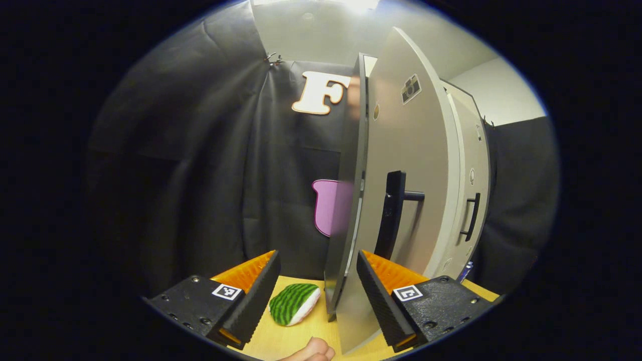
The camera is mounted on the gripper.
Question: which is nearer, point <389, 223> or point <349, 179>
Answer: Point <389, 223>

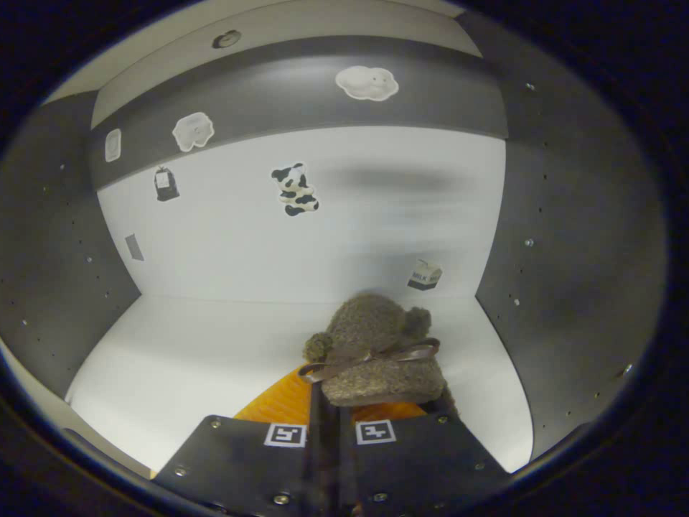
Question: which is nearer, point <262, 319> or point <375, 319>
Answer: Point <375, 319>

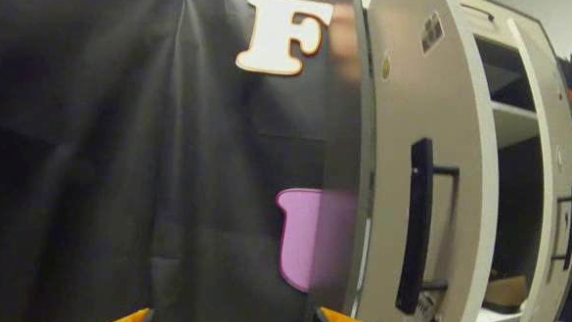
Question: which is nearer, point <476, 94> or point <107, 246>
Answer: Point <476, 94>

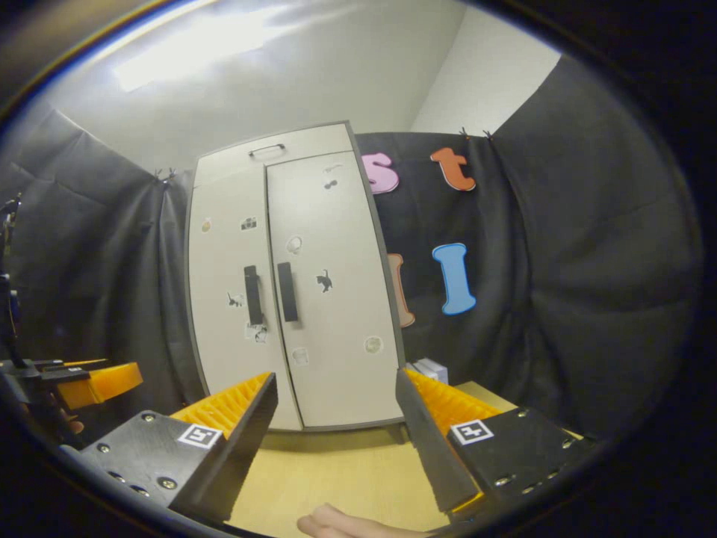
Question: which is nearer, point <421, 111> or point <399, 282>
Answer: Point <399, 282>

